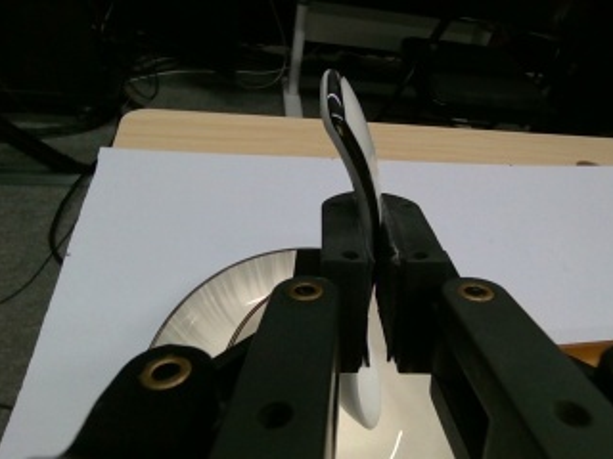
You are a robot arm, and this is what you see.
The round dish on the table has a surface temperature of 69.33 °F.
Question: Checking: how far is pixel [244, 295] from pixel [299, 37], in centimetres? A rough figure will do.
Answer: 150

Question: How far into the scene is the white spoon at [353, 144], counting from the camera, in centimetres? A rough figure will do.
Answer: 9

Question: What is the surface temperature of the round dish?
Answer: The round dish's surface temperature is 69.33 °F.

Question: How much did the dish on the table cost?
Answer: I can't tell the dish's price from the photo.

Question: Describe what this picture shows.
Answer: A black two-fingered gripper holds a spoon-like utensil upright above a pale round dish on a white-covered wooden table, with a dark, cluttered floor area behind.

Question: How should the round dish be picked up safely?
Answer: Grip it gently but firmly by the rim and keep it level so it doesn't slip or chip.

